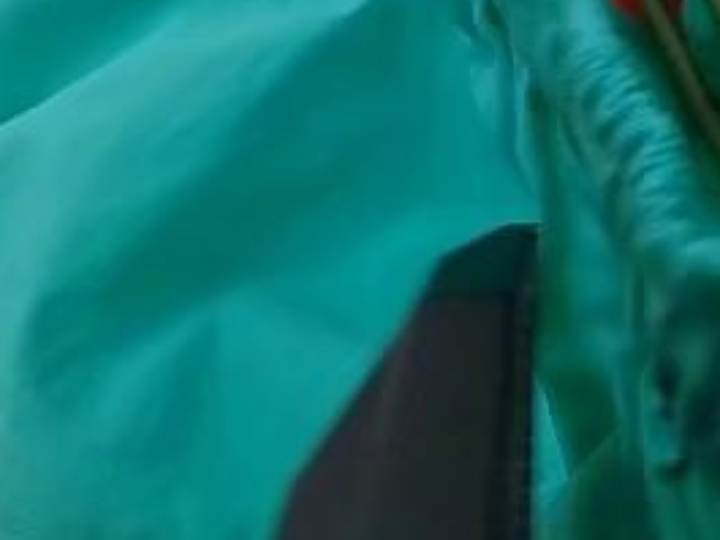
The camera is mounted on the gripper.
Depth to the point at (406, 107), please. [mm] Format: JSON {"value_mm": 153}
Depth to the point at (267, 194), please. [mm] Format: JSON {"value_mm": 153}
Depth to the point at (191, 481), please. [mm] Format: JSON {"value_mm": 145}
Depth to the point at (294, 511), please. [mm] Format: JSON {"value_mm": 70}
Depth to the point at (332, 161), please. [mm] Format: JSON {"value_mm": 153}
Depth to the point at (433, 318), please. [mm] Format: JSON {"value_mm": 74}
